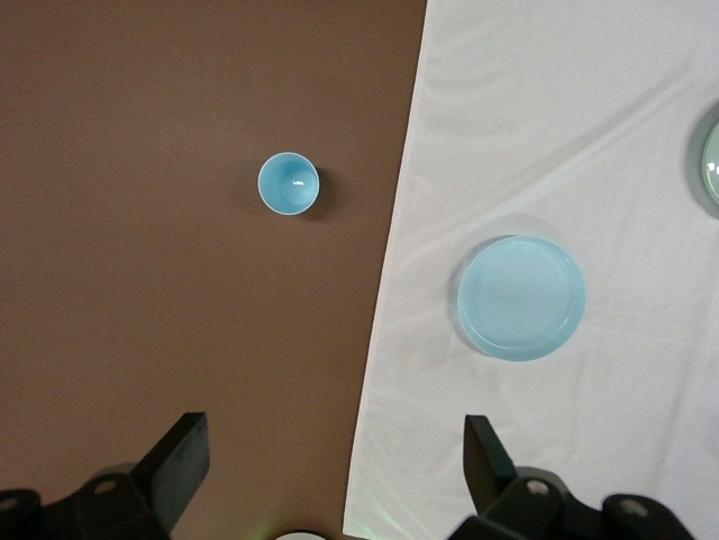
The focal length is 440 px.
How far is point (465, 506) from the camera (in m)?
0.679
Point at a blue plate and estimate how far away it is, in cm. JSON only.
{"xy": [520, 298], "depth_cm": 63.0}
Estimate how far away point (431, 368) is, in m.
0.652
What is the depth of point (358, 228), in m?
0.630
